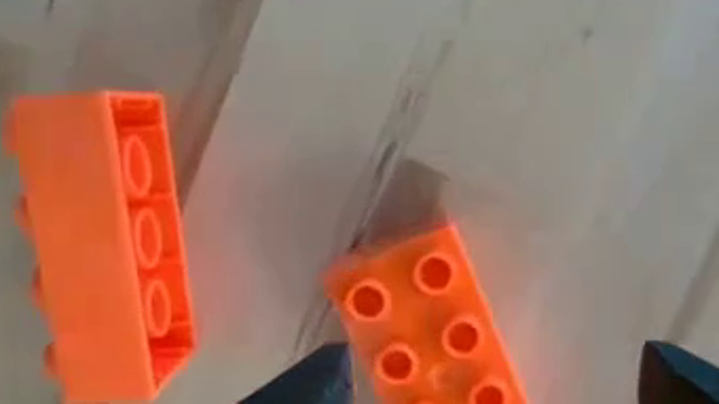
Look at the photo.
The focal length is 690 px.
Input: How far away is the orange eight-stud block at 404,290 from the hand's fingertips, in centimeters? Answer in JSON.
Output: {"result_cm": 4.8}
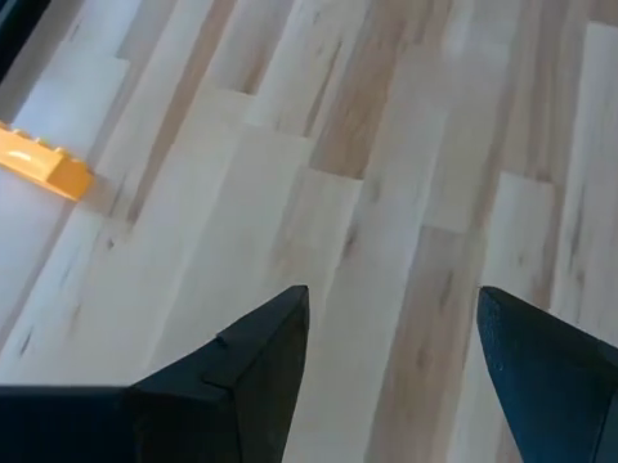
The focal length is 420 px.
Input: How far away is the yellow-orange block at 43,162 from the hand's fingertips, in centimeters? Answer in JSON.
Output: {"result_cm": 25.4}
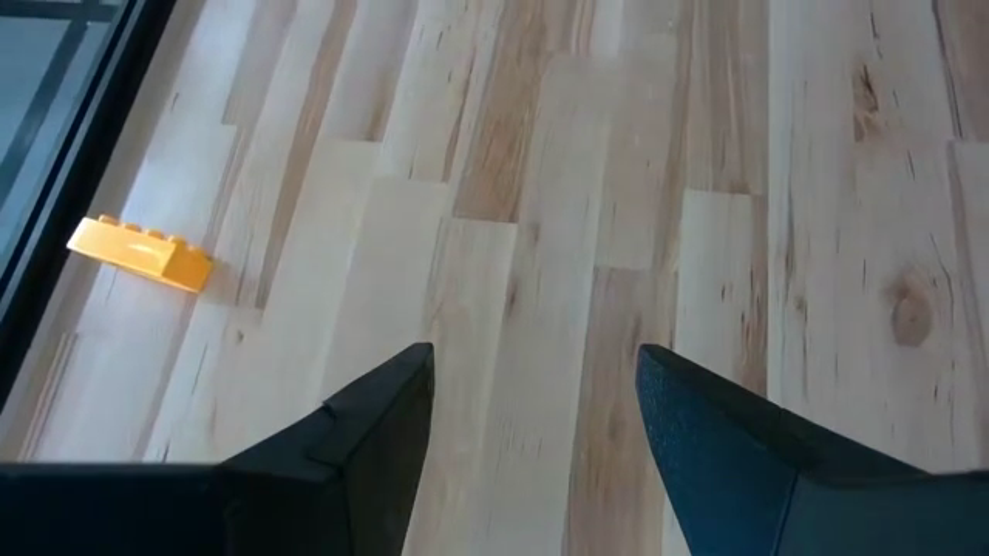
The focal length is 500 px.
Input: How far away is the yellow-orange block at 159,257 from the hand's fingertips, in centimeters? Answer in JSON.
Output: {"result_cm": 24.8}
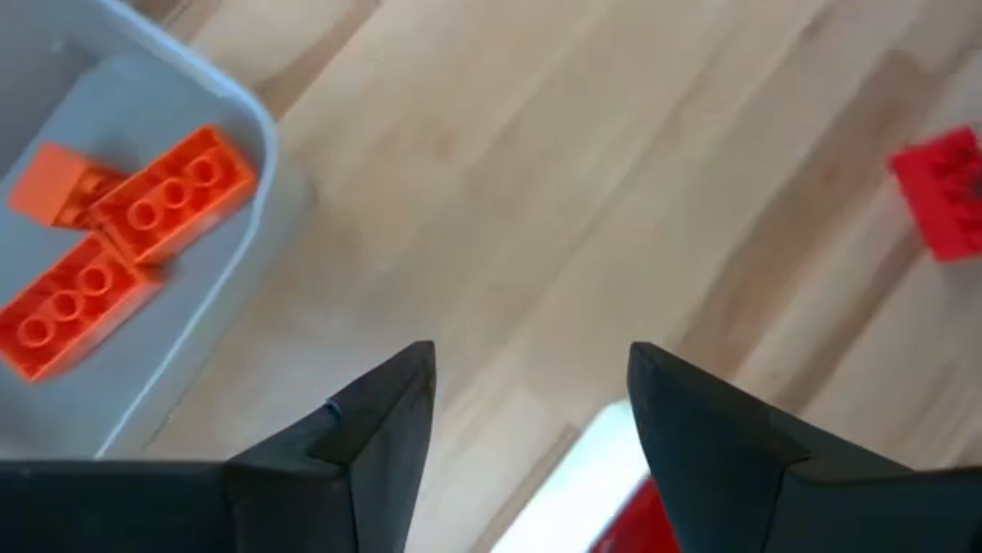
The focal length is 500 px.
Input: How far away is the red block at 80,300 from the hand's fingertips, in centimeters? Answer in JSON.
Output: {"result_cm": 21.9}
